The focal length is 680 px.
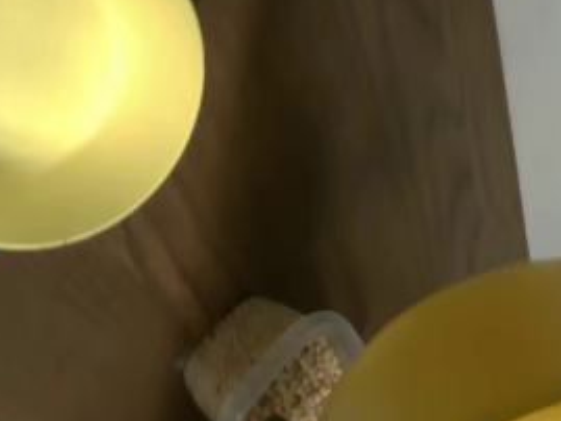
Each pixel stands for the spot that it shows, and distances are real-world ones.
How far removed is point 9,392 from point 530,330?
0.358 m

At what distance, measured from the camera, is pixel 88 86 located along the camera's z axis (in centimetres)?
28.7

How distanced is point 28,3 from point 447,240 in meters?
0.476

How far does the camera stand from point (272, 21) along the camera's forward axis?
15.53 inches

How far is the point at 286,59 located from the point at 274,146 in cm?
5.7

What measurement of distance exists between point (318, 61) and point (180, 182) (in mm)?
119

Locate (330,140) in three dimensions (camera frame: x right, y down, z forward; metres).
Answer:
(0.036, -0.049, 0.472)

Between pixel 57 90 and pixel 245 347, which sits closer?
pixel 57 90

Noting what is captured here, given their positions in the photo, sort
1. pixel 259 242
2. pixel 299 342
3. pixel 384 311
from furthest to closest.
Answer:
pixel 384 311 > pixel 259 242 > pixel 299 342

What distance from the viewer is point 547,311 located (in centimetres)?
7.8

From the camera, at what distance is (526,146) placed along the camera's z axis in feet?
2.136

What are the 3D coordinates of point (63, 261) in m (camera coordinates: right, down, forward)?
(-0.114, 0.027, 0.366)

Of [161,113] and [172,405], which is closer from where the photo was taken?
[161,113]

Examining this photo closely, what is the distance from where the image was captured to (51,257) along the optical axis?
360mm

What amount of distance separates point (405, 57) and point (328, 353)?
8.68 inches

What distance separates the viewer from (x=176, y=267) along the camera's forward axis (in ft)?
1.385

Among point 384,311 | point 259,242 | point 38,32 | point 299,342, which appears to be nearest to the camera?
point 38,32

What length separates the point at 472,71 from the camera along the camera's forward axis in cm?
55.8

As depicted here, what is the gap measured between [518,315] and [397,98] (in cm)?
44.0

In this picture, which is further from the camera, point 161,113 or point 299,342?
point 299,342

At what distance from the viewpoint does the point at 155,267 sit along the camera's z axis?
0.410 m

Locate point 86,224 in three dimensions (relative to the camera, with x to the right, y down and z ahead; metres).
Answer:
(-0.075, 0.005, 0.269)

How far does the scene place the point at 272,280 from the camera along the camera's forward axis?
0.488 metres
